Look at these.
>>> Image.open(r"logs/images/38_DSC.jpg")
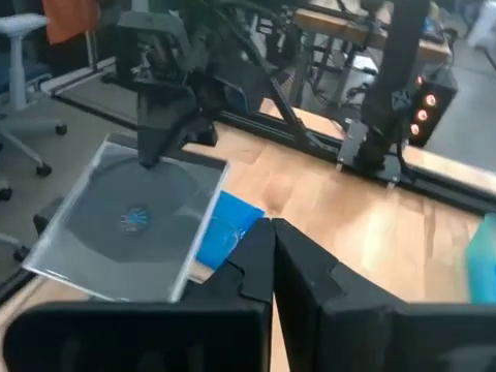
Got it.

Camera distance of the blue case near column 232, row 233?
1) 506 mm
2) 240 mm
1
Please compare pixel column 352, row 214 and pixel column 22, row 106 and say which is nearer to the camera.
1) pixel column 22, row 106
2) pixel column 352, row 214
2
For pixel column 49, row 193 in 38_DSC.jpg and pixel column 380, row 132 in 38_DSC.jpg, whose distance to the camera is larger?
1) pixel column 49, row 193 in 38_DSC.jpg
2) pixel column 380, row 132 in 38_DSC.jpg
1
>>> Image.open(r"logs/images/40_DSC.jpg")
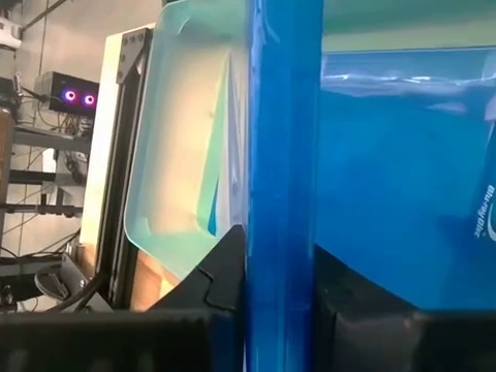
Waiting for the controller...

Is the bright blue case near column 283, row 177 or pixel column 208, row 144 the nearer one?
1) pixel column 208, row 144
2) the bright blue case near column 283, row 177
2
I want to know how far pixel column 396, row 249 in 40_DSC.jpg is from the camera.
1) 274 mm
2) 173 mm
2
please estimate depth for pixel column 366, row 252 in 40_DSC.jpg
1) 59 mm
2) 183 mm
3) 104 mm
2
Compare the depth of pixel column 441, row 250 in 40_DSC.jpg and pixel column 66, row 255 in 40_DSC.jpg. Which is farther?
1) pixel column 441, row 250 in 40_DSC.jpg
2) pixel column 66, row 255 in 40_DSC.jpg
2
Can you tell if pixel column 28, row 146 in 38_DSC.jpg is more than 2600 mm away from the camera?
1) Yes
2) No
2
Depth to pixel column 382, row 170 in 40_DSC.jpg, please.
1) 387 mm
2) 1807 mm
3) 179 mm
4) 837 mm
3
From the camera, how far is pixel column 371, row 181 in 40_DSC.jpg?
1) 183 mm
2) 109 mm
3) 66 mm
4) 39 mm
1
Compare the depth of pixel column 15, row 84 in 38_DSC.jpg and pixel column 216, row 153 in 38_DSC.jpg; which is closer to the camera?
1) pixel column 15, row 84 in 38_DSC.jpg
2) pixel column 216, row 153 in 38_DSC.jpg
2
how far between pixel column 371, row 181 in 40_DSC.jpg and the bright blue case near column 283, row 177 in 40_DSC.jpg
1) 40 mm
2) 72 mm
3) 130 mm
3
